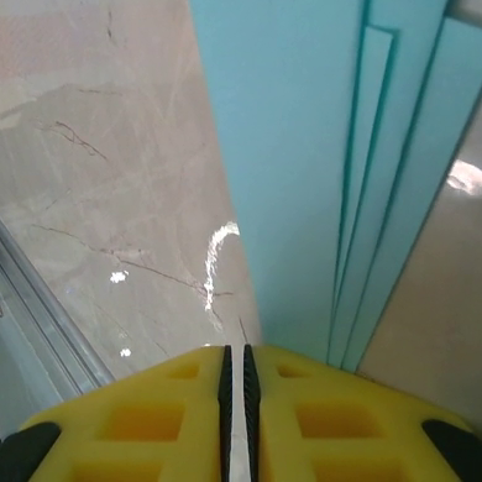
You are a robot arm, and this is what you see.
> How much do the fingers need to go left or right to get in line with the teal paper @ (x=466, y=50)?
right 23 mm
